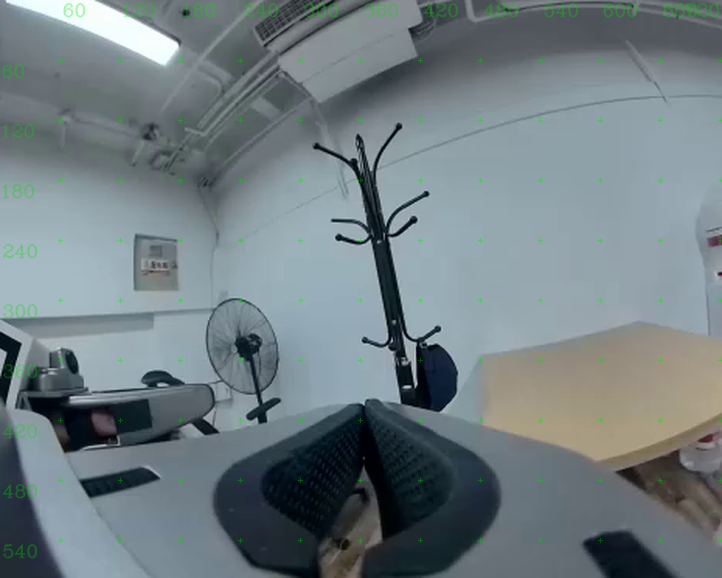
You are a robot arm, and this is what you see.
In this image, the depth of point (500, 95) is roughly 1.23 meters.
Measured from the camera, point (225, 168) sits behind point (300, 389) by 0.50 meters.
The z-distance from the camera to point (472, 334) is 1.37 meters.
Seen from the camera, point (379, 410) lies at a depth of 0.10 meters.
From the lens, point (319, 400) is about 1.91 meters away.
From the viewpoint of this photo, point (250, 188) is 2.33 meters away.
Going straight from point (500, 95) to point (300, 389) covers 2.86 meters.
